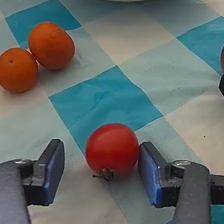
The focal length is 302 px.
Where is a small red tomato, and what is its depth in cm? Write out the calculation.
Pixel: (112, 149)
Opposite edges: (85, 158), (138, 143)
Span in the image = sqrt((138 - 85)^2 + (158 - 143)^2) = 55 px
Real span ≈ 2.7 cm
Depth = focal length * real span / span in the image = 302 * 2.7 / 55 = 14.8 cm
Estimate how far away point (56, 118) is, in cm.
18.9
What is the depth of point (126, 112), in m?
0.187
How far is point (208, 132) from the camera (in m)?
0.172
